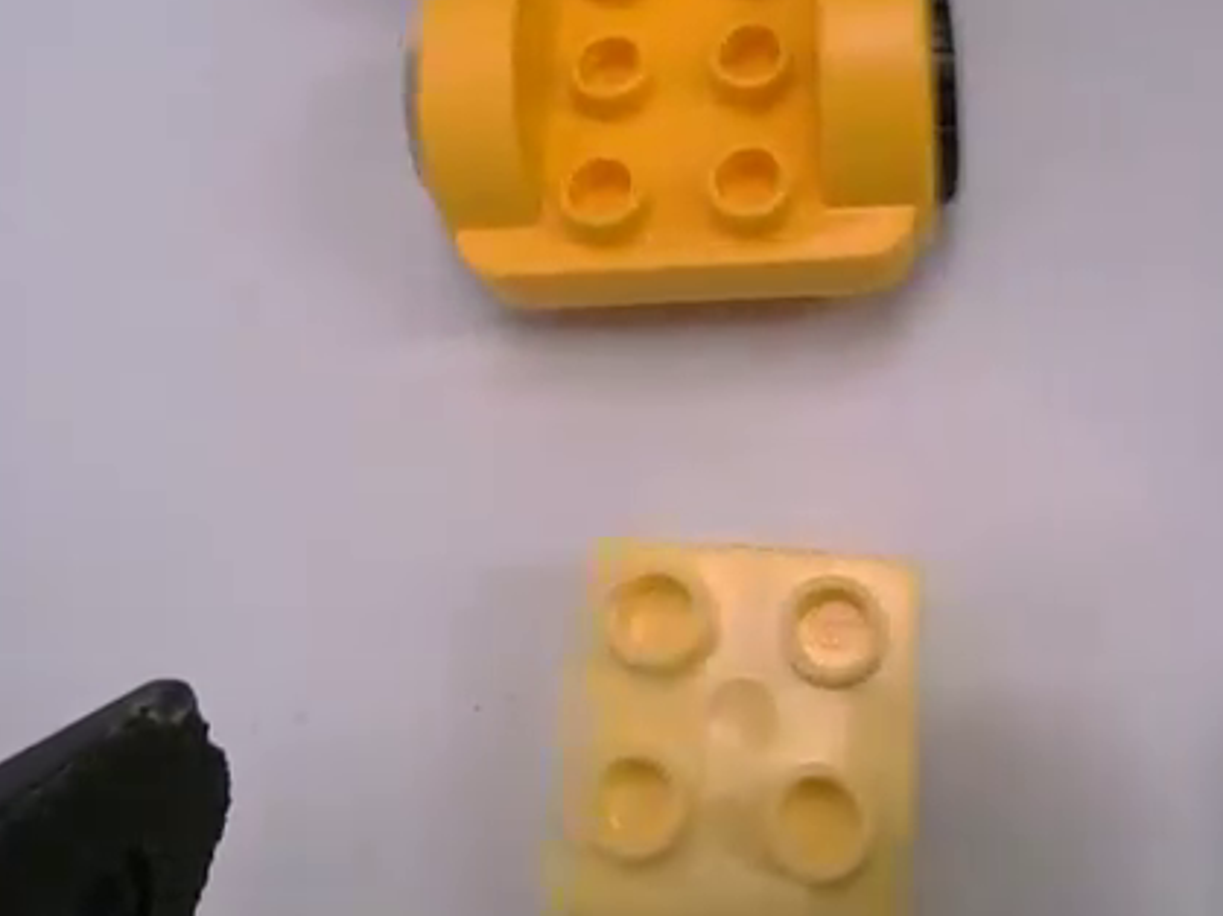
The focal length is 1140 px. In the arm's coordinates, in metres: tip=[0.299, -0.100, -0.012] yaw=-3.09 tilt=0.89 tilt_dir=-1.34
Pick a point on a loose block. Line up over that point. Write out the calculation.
Loose block: pixel (742, 797)
Where the gripper would land: (774, 755)
Gap right in the image ≈ -0.002 m
Gap up in the image ≈ -0.004 m
Image right, in the arm's axes = (cos(yaw), sin(yaw)) = (cos(-3.09), sin(-3.09)) = (-0.999, -0.052)
Image up, in the arm's axes = (-sin(yaw), cos(yaw)) = (0.052, -0.999)
Move = gap right × image right + gap up × image up = -0.002 × (-0.999, -0.052) + (-0.004) × (0.052, -0.999) = (0.002, 0.004) m
Target = tip + move = (0.299, -0.100) + (0.002, 0.004) = (0.301, -0.096) m
Length of the move = √(0.002² + 0.004²) = 0.004 m
Lined up to begin with (within 0.02 m)? 0.004 < 0.02, so yes
